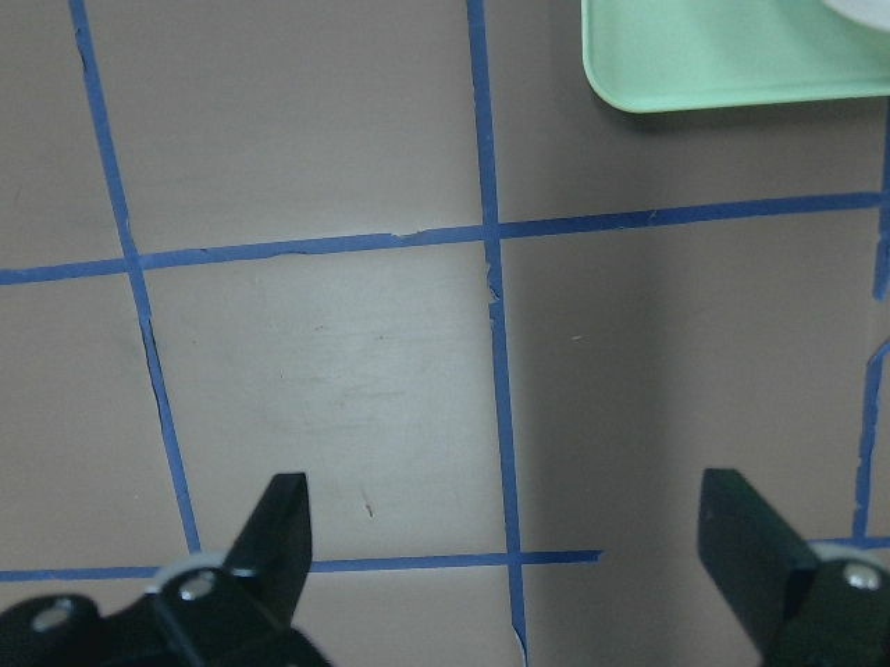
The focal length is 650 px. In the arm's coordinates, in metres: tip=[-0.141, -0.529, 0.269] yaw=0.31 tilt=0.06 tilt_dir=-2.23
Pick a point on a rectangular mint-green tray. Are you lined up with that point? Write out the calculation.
Rectangular mint-green tray: at (657, 54)
Where the gripper would land: (504, 291)
Error right in the picture: about 0.088 m
Error up in the picture: about 0.141 m
Picture right, in the arm's axes = (cos(yaw), sin(yaw)) = (cos(0.31), sin(0.31)) = (0.952, 0.305)
Picture up, in the arm's axes = (-sin(yaw), cos(yaw)) = (-0.305, 0.952)
Move = error right * picture right + error up * picture up = 0.088 * (0.952, 0.305) + 0.141 * (-0.305, 0.952) = (0.041, 0.161) m
Target = tip + move = (-0.141, -0.529) + (0.041, 0.161) = (-0.100, -0.368) m
Distance to move = sqrt(0.041^2 + 0.161^2) = 0.166 m
Lined up (within 0.02 m)? 0.166 >= 0.02, so no
